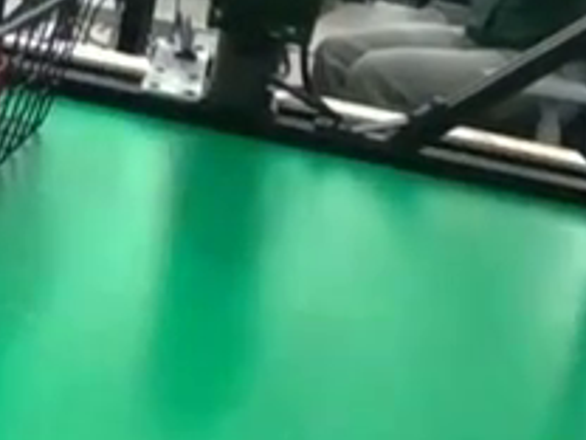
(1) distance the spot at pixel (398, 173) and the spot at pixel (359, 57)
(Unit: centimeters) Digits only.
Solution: 144.8
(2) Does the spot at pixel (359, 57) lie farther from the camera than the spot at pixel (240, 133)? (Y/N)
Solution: Y
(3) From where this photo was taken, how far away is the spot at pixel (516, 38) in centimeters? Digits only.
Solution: 209.6
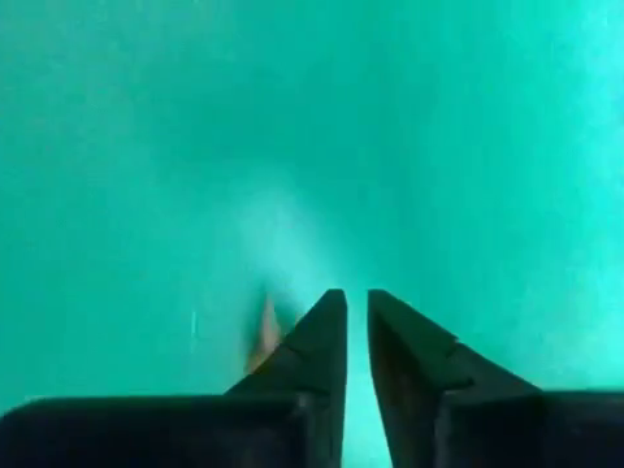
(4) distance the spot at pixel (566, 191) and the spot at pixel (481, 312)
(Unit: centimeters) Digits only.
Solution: 9.1
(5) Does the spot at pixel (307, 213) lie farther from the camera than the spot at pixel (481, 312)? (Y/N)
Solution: N
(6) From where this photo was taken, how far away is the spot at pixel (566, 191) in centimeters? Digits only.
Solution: 25.1
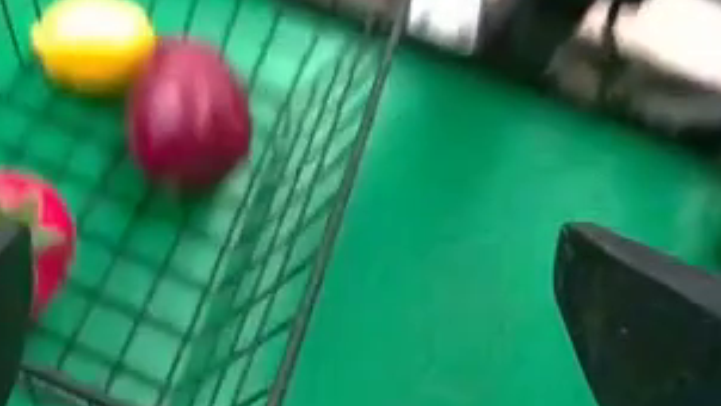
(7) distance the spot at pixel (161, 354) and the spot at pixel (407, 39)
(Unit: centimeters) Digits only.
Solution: 28.7
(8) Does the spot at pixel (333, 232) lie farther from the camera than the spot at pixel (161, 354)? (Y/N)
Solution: N
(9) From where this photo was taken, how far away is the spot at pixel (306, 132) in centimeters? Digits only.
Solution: 48.4
